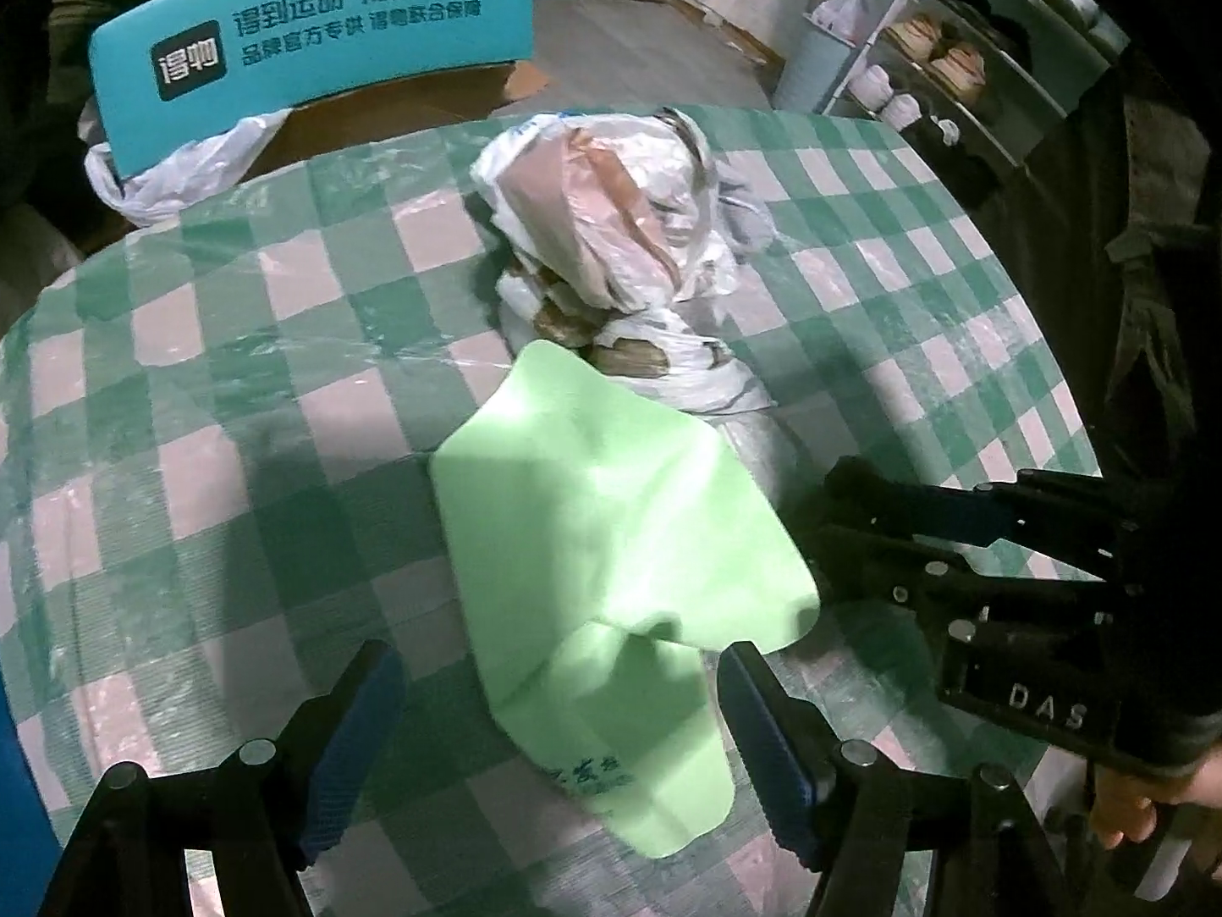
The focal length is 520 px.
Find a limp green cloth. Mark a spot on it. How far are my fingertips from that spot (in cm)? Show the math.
Where the fingertips would meet: at (555, 643), depth: about 13.1 cm
Limp green cloth: at (613, 544), depth: about 15.6 cm
Forward = object depth - fingertip depth = 15.6 - 13.1 = 2.5 cm
Right of the fingertips: about 1.7 cm
Down from the fingertips: about -2.4 cm
Straight-line distance = sqrt(forward^2 + right^2 + down^2) = sqrt(2.5^2 + 1.7^2 + (-2.4)^2) = 3.9 cm
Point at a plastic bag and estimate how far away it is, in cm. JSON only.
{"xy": [204, 169], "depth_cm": 24.4}
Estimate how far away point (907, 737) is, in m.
0.160
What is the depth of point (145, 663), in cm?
11.9
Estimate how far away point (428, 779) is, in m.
0.137
